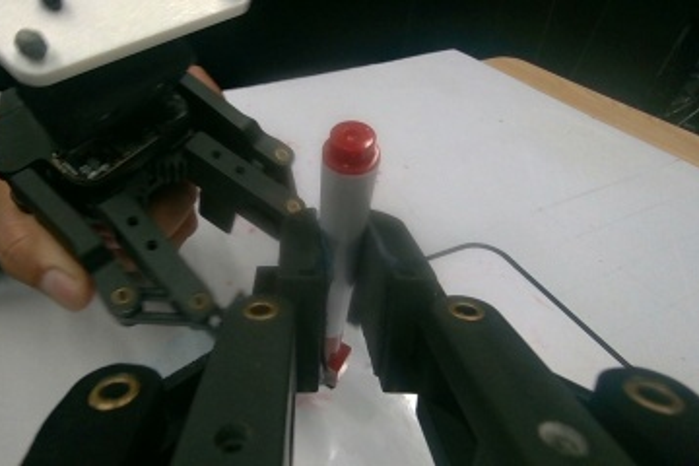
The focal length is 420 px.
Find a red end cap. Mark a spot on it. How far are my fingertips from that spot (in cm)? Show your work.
Where the fingertips would meet: at (337, 257), depth ≈ 11.2 cm
Red end cap: at (352, 150), depth ≈ 7.9 cm
Ahead = object depth - fingertip depth = 7.9 - 11.2 = -3.3 cm
Right of the fingertips ≈ 0.0 cm
Down from the fingertips ≈ -2.2 cm
Straight-line distance = √(ahead² + right² + down²) = √((-3.3)² + 0.0² + (-2.2)²) = 4.0 cm
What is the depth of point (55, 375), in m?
0.197
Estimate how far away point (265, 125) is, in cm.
37.6
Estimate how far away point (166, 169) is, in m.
0.160
